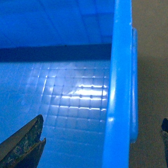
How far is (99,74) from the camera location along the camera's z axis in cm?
28.1

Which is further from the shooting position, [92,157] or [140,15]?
[140,15]

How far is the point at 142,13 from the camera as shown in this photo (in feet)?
1.11

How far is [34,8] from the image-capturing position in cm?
24.7

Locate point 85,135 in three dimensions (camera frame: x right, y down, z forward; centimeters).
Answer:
(0.3, 8.9, 23.9)

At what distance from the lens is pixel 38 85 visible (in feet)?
1.00

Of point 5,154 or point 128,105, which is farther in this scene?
point 128,105

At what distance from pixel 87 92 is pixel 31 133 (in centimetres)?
19.3

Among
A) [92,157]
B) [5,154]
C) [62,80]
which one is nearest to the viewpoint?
[5,154]

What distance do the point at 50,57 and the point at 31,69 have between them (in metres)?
0.05

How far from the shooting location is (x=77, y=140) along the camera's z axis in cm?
23.8

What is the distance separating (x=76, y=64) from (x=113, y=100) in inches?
8.84

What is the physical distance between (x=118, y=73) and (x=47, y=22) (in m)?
0.23

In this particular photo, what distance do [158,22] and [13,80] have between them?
1.183 ft

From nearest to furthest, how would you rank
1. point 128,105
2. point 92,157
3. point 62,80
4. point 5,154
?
point 5,154, point 128,105, point 92,157, point 62,80

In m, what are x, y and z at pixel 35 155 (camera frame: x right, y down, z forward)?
(-0.030, 0.043, 0.084)

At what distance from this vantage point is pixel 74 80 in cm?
28.9

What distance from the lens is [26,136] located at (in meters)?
0.08

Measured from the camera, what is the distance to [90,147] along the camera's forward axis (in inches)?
9.04

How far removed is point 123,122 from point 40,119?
0.06 m

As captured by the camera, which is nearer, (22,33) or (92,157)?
(92,157)

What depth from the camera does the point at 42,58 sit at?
13.11 inches

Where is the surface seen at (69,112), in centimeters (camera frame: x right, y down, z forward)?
(-2.8, 5.4, 26.2)
